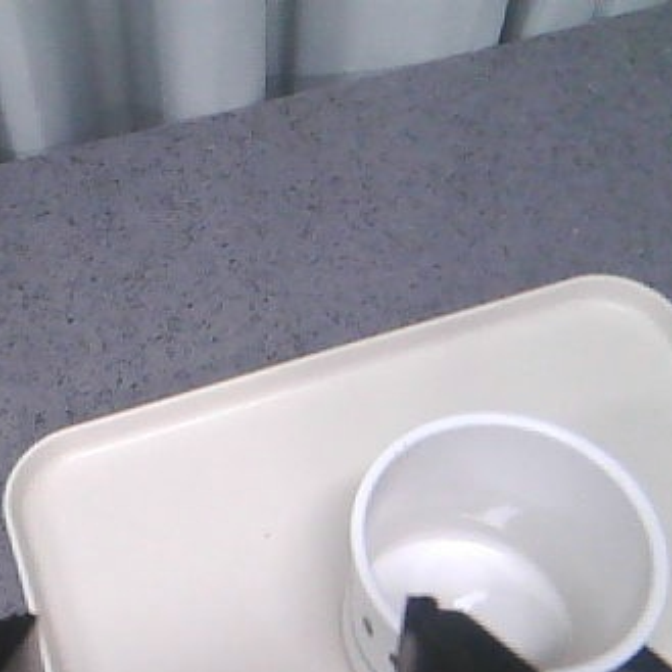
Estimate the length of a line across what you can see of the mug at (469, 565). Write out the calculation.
True span ≈ 9.4 cm
Edges: (350, 545), (664, 598)
Span in pixels = √((664 - 350)² + (598 - 545)²) = 318 px
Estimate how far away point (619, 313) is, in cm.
45.4
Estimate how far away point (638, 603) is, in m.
0.309
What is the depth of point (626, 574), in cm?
32.7
